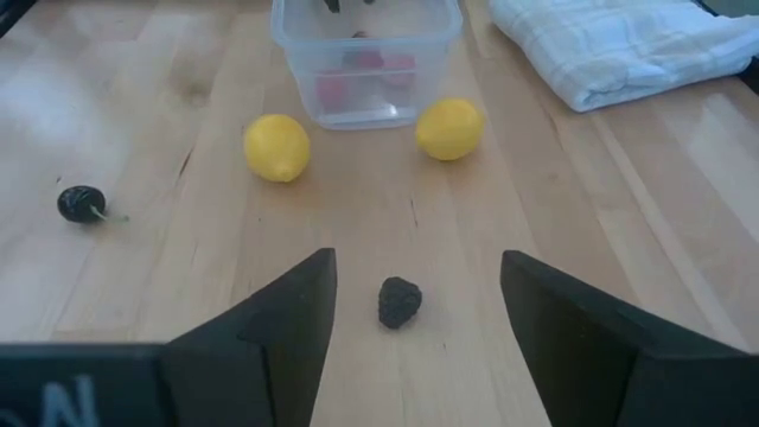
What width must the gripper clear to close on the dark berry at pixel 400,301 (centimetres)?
roughly 2.2 cm
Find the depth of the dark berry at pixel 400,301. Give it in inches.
roughly 8.2 in
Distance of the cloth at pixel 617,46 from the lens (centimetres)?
roughly 31.4 cm
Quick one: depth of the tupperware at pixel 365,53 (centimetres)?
roughly 24.0 cm
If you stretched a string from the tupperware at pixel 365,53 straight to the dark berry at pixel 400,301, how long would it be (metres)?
roughly 0.151 m
